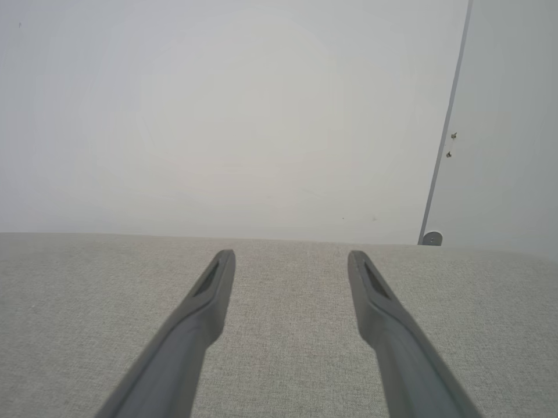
From this vantage point, how far off is the spot at pixel (438,104)? Measure in inches. Roughly is fine. Use a full sentence.

The camera is separated from the spot at pixel (438,104) by 19 in.

So how far is the spot at pixel (438,104) from the spot at pixel (342,92)? Measure in inches. Roughly is fine. Use a full sentence.

Measured in 3D, the distance from the spot at pixel (438,104) to the spot at pixel (342,92) is 7 in.

Please identify which of the spot at pixel (41,33) and the spot at pixel (536,360) is nearest the camera. Use a full sentence.

Of the spot at pixel (41,33) and the spot at pixel (536,360), the camera is closer to the spot at pixel (536,360).

